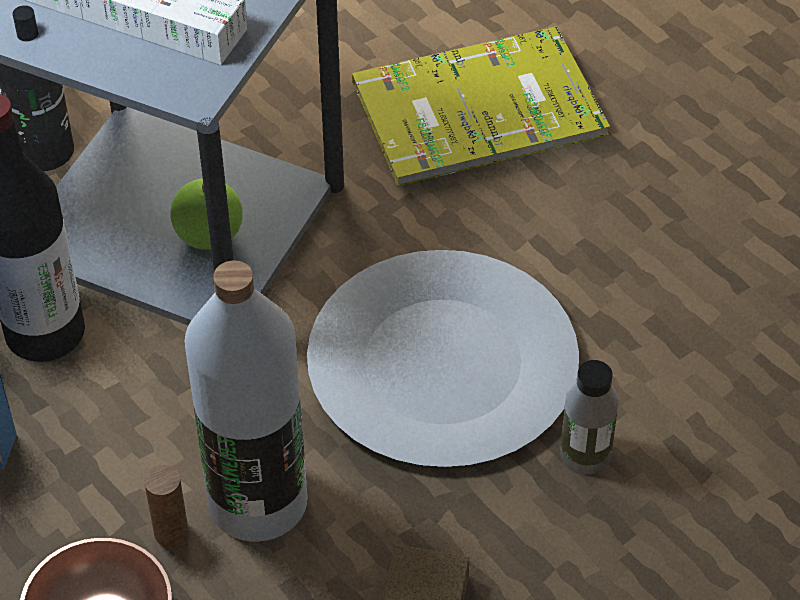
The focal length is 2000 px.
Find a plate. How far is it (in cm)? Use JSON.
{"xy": [442, 358], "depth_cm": 185.9}
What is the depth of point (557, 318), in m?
1.876
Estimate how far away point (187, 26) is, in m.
1.675
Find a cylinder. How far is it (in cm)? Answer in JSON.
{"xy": [166, 505], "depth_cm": 168.6}
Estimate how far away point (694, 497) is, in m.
1.766
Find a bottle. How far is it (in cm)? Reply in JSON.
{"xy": [247, 408], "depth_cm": 158.6}
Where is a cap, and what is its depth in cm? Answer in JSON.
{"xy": [25, 23], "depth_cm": 169.7}
